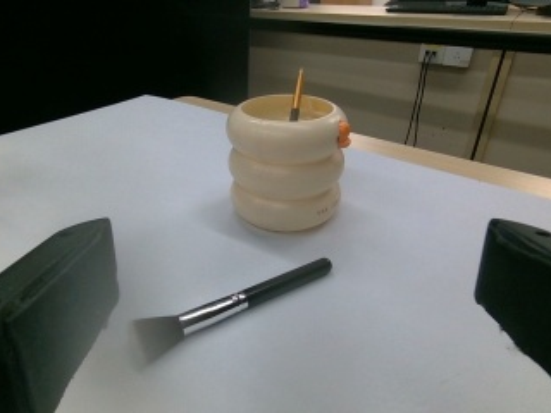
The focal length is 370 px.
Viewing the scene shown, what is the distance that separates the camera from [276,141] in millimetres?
280

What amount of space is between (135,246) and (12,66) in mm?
753

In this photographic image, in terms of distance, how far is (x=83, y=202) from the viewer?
1.212ft

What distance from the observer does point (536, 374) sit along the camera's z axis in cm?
21.3

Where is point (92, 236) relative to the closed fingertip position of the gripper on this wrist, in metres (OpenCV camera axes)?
(-0.044, -0.002, -0.035)

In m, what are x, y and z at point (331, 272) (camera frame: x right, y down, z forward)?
(0.042, 0.050, 0.285)

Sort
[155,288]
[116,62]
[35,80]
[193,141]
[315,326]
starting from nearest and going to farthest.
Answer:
1. [315,326]
2. [155,288]
3. [193,141]
4. [35,80]
5. [116,62]

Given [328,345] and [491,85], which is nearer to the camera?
[328,345]

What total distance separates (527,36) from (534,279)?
110.8 centimetres

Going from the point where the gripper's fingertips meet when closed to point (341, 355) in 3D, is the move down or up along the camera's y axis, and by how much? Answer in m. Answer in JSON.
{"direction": "down", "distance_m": 0.080}

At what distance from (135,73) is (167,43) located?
0.15 m

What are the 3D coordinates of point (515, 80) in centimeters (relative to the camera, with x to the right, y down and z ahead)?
(82.3, -43.5, 130.4)

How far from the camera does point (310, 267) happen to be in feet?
0.90

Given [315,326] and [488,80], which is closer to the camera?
[315,326]

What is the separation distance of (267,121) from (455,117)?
1.37m

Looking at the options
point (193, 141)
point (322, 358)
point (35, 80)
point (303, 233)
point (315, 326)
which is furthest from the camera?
point (35, 80)

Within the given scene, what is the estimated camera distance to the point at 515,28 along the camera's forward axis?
0.95 meters

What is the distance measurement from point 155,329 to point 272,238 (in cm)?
13.1

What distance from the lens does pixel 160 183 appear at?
1.328ft

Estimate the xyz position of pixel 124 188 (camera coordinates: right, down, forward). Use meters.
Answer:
(-0.162, -0.019, 0.394)

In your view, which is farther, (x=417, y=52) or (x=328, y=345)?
(x=417, y=52)

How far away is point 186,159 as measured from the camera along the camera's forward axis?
46.1 cm

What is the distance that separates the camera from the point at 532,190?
0.44 meters

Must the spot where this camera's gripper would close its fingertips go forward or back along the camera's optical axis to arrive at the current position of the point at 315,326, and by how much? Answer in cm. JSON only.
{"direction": "forward", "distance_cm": 12.8}

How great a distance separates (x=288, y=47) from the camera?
5.465ft

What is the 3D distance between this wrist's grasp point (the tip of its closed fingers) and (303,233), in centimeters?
21.7
